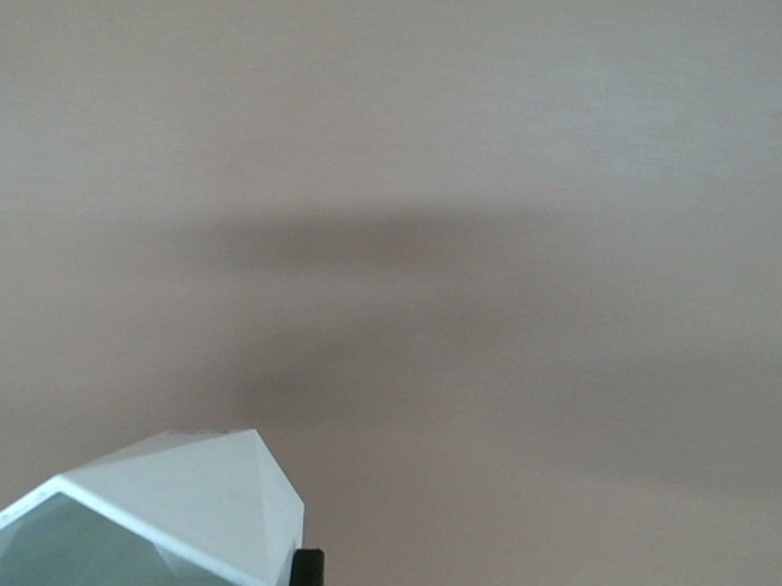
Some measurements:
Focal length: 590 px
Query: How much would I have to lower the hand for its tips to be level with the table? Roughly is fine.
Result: The tips are 19 cm up.
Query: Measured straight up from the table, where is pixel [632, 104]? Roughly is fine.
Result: It's 0 cm up.
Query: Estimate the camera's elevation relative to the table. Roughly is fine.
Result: It's 31 cm up.
